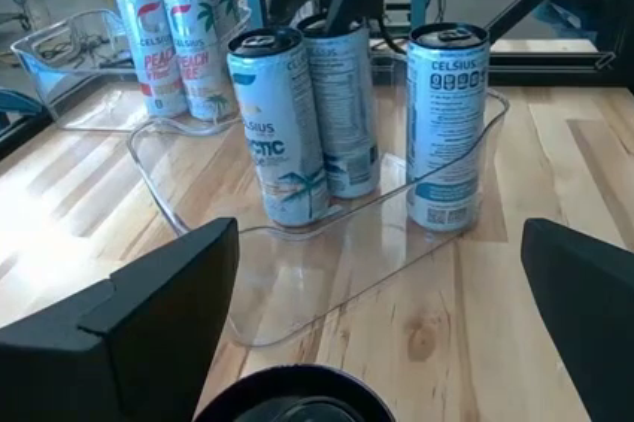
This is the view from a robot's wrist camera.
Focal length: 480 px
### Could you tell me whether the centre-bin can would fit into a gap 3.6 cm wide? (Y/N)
N

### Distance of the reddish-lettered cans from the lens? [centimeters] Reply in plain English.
Its depth is about 54.8 cm.

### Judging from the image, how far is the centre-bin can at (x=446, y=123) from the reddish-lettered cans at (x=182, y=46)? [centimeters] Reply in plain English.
Roughly 34.3 cm.

